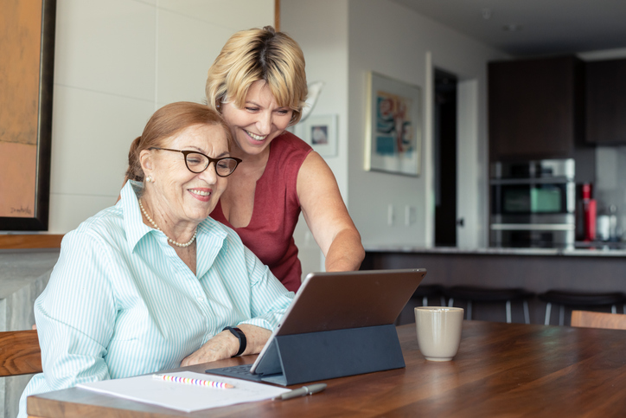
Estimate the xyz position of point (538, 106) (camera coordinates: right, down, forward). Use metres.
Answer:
(2.06, -0.94, 6.00)

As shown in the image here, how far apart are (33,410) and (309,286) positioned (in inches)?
16.1

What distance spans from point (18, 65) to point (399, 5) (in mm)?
3604

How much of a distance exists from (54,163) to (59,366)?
1141 mm

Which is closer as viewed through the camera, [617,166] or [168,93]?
[168,93]

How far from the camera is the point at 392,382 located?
1040 mm

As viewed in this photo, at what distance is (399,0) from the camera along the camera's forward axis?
4.94 metres

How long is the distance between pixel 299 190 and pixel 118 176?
795 mm

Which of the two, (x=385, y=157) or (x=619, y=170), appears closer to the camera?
(x=385, y=157)

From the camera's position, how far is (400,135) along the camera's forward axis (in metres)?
5.07

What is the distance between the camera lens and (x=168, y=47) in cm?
251

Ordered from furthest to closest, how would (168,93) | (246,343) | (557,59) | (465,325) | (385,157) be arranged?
1. (557,59)
2. (385,157)
3. (168,93)
4. (465,325)
5. (246,343)

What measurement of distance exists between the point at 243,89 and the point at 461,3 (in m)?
3.85

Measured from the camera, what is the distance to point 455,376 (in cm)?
109

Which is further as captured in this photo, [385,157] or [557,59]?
[557,59]

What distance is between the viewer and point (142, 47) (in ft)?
7.86

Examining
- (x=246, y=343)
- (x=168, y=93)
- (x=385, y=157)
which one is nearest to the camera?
(x=246, y=343)

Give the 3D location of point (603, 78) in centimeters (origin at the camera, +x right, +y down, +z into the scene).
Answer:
(266, -120, 603)

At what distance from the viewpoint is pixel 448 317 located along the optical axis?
123 cm

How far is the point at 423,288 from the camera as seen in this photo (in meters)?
4.25

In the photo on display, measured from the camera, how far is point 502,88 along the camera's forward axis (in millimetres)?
6152

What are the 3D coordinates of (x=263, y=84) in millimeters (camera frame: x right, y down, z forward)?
(-126, -316, 1670)

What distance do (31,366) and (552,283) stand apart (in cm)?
340
